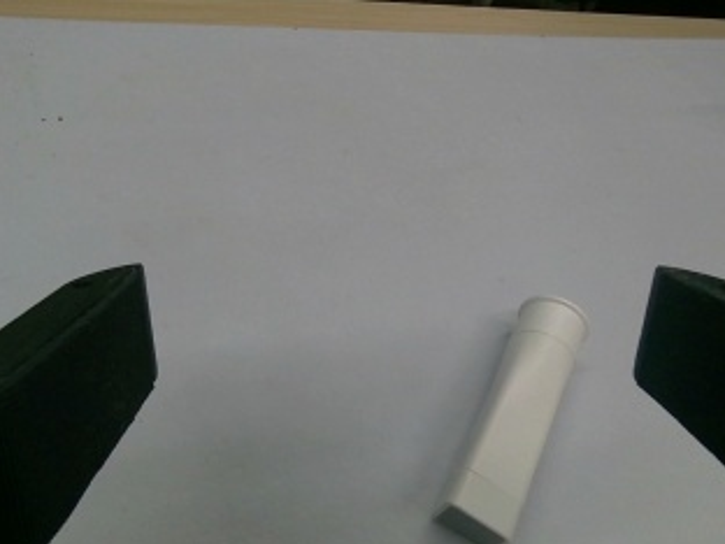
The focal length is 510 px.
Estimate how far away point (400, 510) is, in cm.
15.7
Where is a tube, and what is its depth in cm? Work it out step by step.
Position in the image: (519, 419)
Opposite edges: (485, 409), (548, 433)
Apparent size = √((548 − 485)² + (433 − 409)²) = 67 px
Actual size ≈ 2.1 cm
Distance from the camera = focal length × actual size / apparent size = 510 × 2.1 / 67 = 16.0 cm
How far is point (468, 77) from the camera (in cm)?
33.0
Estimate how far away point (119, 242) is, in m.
0.202
